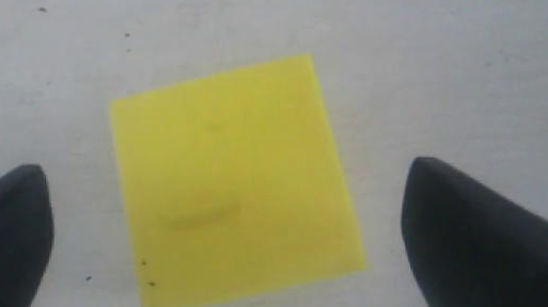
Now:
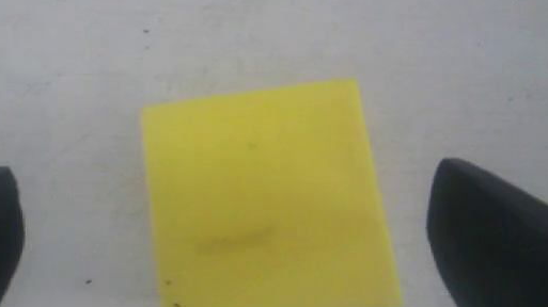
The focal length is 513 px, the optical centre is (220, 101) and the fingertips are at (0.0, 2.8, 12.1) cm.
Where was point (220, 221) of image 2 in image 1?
[188, 201]
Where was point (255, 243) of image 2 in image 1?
[222, 219]
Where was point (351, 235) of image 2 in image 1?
[313, 203]
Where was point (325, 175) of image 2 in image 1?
[285, 149]
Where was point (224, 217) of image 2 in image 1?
[191, 197]
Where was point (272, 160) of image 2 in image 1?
[235, 139]
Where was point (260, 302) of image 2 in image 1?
[229, 274]
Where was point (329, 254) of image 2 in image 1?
[293, 223]
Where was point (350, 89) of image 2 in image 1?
[305, 63]
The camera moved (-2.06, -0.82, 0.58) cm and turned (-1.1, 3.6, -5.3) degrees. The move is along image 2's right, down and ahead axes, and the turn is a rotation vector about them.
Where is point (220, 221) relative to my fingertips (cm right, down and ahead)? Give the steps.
Same point in image 1: (188, 201)
Lens distortion: small
Corrected for the turn = (188, 201) rotated by (1.1, -3.6, 5.3) degrees = (147, 187)
Parallax in x = 147 − 220 = -73 px
Pixels from centre = 147 − 220 = -73 px
Depth = (focal length × move right − pixels from centre × move ahead) ÷ parallax = (513 × (-2.06) − (-73) × 0.58) ÷ (-73) = (-1056.78 − (-42.34)) ÷ (-73) = -1014.44 ÷ (-73) = 13.9 cm
Right of the camera = (x − centre x) × depth ÷ focal length = (220 − 220) × 13.9 ÷ 513 = 0.0 cm
Down from the camera = (y − centre y) × depth ÷ focal length = (221 − 101) × 13.9 ÷ 513 = 3.3 cm
From the fingertips = (right, down, depth) − fingertips = (0.0, 3.3, 13.9) − (0.0, 2.8, 12.1) = (0.0, 0.5, 1.8) cm
Would the fingertips close on that exact spot? no
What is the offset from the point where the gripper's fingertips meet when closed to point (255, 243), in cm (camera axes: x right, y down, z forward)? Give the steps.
Same point in image 1: (222, 219)
Lens distortion: small
Corrected for the turn = (222, 219) rotated by (1.1, -3.6, 5.3) degrees = (179, 207)
Parallax in x = 179 − 255 = -76 px
Pixels from centre = 179 − 220 = -41 px
Depth = (focal length × move right − pixels from centre × move ahead) ÷ parallax = (513 × (-2.06) − (-41) × 0.58) ÷ (-76) = (-1056.78 − (-23.78)) ÷ (-76) = -1033 ÷ (-76) = 13.6 cm
Right of the camera = (x − centre x) × depth ÷ focal length = (255 − 220) × 13.6 ÷ 513 = 0.9 cm
Down from the camera = (y − centre y) × depth ÷ focal length = (243 − 101) × 13.6 ÷ 513 = 3.8 cm
From the fingertips = (right, down, depth) − fingertips = (0.9, 3.8, 13.6) − (0.0, 2.8, 12.1) = (0.9, 1.0, 1.5) cm
Would the fingertips close on that exact spot? maybe
